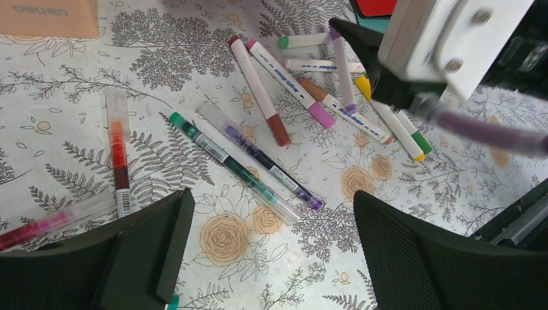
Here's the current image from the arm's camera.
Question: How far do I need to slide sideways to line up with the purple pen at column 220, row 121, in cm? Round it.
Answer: Left 5 cm

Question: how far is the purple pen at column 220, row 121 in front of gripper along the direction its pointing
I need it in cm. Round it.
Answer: ~10 cm

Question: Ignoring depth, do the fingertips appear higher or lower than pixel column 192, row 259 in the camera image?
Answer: Higher

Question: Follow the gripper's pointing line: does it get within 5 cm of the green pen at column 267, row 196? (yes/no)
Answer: No

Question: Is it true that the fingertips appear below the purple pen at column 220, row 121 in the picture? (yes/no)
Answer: Yes

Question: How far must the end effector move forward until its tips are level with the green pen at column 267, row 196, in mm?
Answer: ~49 mm

